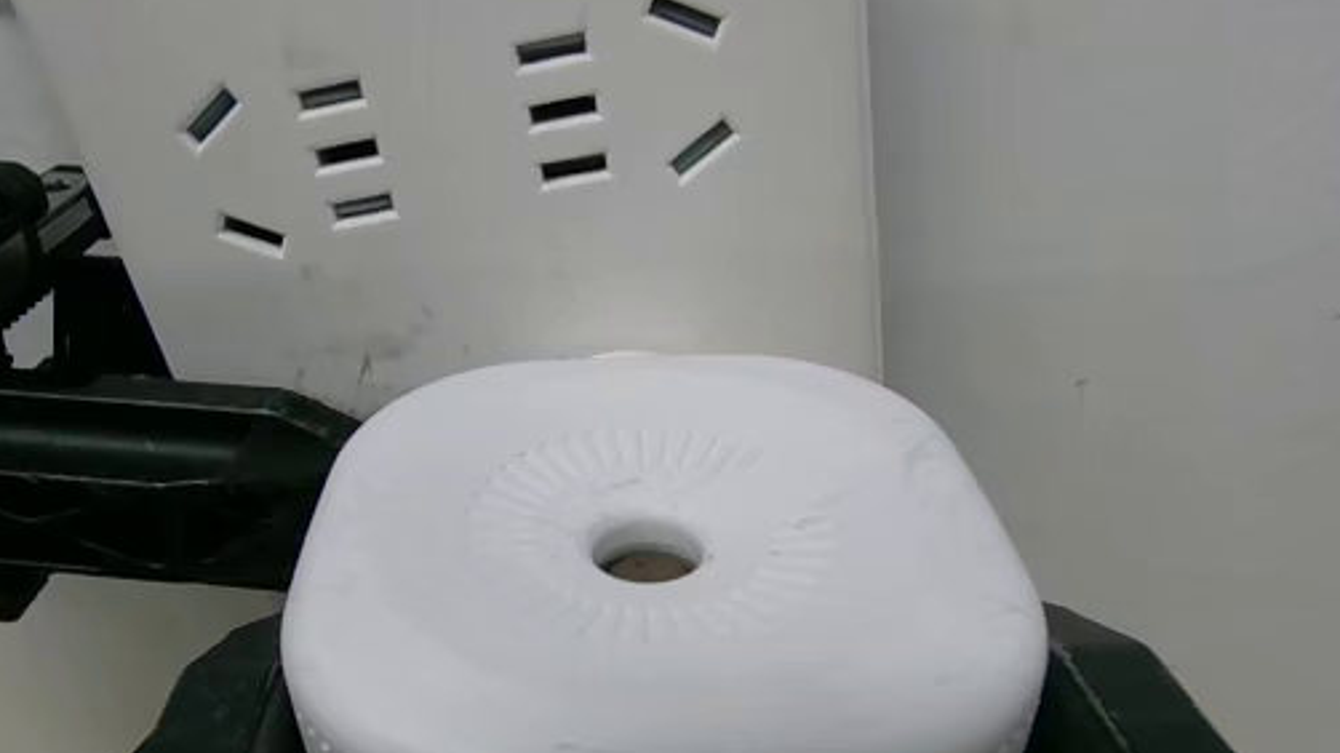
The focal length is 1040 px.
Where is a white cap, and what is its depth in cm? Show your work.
Location: (665, 647)
Edges: (305, 730), (1026, 730)
Span in the image = 1026 − 305 = 721 px
Physical span ≈ 4.9 cm
Depth = focal length × physical span / span in the image = 1040 × 4.9 / 721 = 7.1 cm
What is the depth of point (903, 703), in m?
0.07
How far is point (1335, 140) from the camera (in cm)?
13.1
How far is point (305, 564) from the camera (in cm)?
8.1
